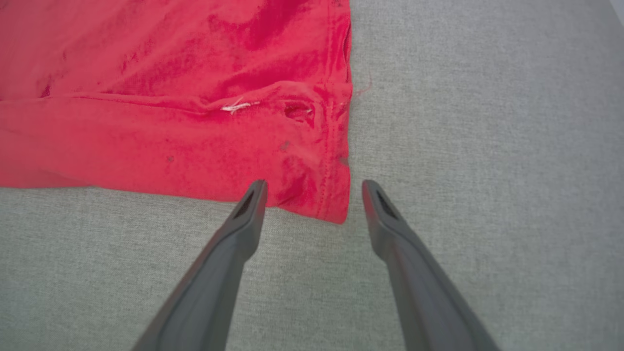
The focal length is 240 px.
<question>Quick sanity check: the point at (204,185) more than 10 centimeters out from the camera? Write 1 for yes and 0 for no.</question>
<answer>1</answer>
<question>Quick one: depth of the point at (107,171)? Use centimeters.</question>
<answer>14.2</answer>
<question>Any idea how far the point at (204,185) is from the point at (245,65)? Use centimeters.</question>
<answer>8.9</answer>
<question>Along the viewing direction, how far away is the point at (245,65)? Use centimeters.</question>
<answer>16.9</answer>
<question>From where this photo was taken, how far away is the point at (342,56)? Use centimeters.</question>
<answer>17.6</answer>
